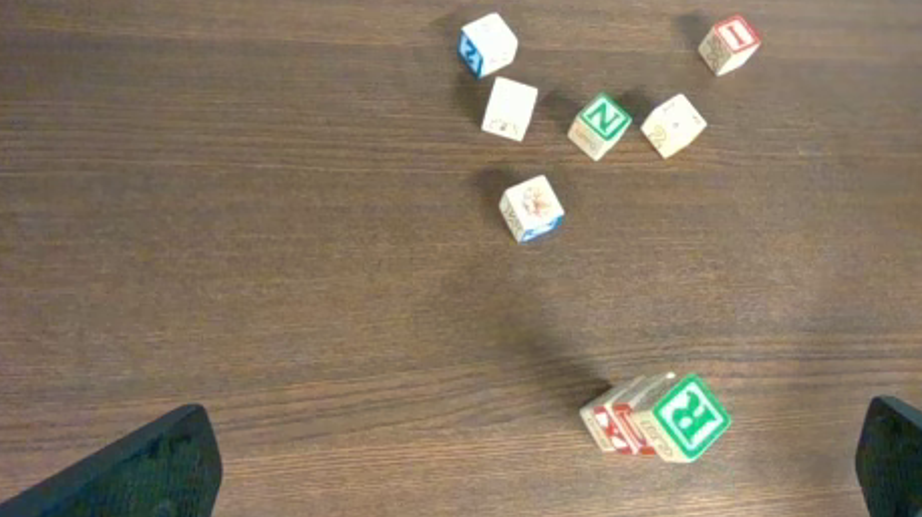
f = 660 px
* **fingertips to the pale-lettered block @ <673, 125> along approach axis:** 38 cm
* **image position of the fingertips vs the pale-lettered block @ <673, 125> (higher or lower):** lower
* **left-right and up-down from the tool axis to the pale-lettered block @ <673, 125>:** 9 cm right, 8 cm down
